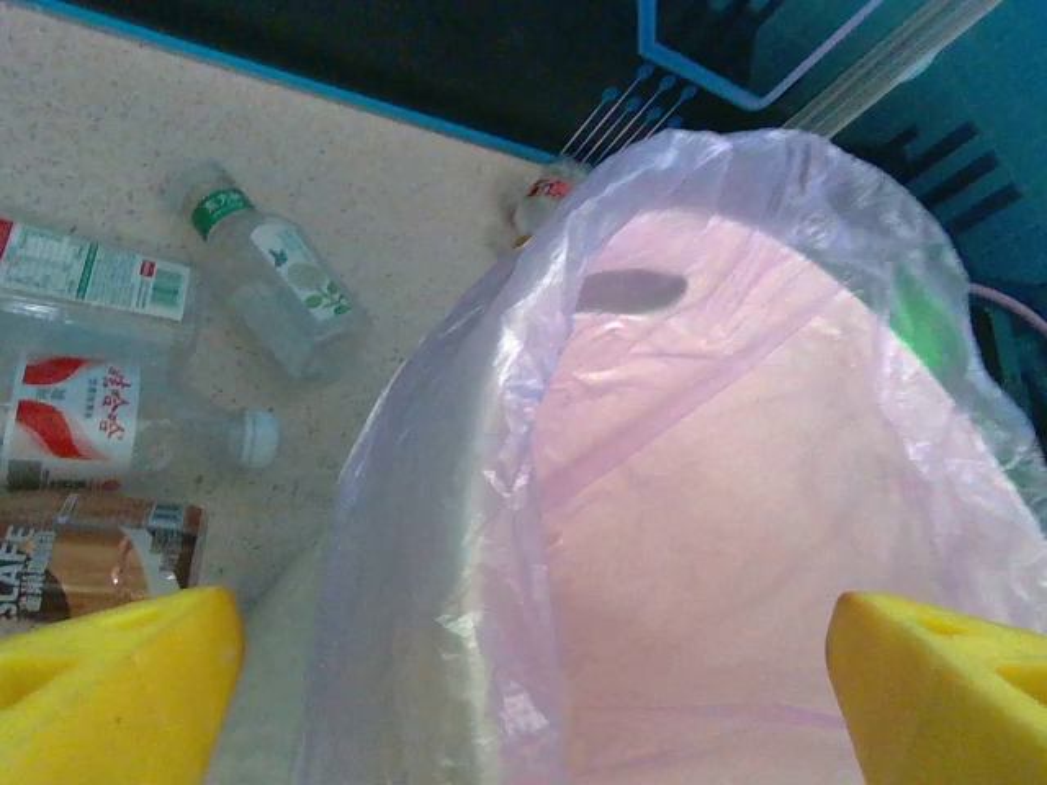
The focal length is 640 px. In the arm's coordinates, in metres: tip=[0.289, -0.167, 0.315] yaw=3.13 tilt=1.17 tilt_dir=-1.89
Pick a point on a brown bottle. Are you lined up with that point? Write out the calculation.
Brown bottle: pixel (90, 556)
Where the gripper would land if lowered straight down: (162, 755)
Gap right in the image ~ -0.059 m
Gap up in the image ~ 0.067 m
Image right, in the arm's axes = (cos(yaw), sin(yaw)) = (cos(3.13), sin(3.13)) = (-1.000, 0.012)
Image up, in the arm's axes = (-sin(yaw), cos(yaw)) = (-0.012, -1.000)
Move = gap right * image right + gap up * image up = -0.059 * (-1.000, 0.012) + 0.067 * (-0.012, -1.000) = (0.058, -0.068) m
New position = tip + move = (0.289, -0.167) + (0.058, -0.068) = (0.347, -0.235) m
Distance to move = sqrt(0.058**2 + (-0.068)**2) = 0.089 m
Lined up (within 0.02 m)? 0.089 >= 0.02, so no
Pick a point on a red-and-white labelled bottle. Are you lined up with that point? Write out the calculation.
Red-and-white labelled bottle: pixel (98, 409)
Where the gripper would land if lowered straight down: (162, 755)
Gap right in the image ~ -0.079 m
Gap up in the image ~ 0.132 m
Image right, in the arm's axes = (cos(yaw), sin(yaw)) = (cos(3.13), sin(3.13)) = (-1.000, 0.012)
Image up, in the arm's axes = (-sin(yaw), cos(yaw)) = (-0.012, -1.000)
Move = gap right * image right + gap up * image up = -0.079 * (-1.000, 0.012) + 0.132 * (-0.012, -1.000) = (0.077, -0.133) m
New position = tip + move = (0.289, -0.167) + (0.077, -0.133) = (0.366, -0.300) m
Distance to move = sqrt(0.077**2 + (-0.133)**2) = 0.154 m
Lined up (within 0.02 m)? 0.154 >= 0.02, so no
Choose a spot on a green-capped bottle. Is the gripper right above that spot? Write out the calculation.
Green-capped bottle: pixel (270, 278)
Where the gripper would land if lowered straight down: (162, 755)
Gap right in the image ~ -0.025 m (as if seen from straight overhead; perspective puts the point's pixel right of the landing spot)
Gap up in the image ~ 0.249 m
Image right, in the arm's axes = (cos(yaw), sin(yaw)) = (cos(3.13), sin(3.13)) = (-1.000, 0.012)
Image up, in the arm's axes = (-sin(yaw), cos(yaw)) = (-0.012, -1.000)
Move = gap right * image right + gap up * image up = -0.025 * (-1.000, 0.012) + 0.249 * (-0.012, -1.000) = (0.022, -0.249) m
New position = tip + move = (0.289, -0.167) + (0.022, -0.249) = (0.311, -0.416) m
Distance to move = sqrt(0.022**2 + (-0.249)**2) = 0.250 m
Lined up (within 0.02 m)? 0.250 >= 0.02, so no
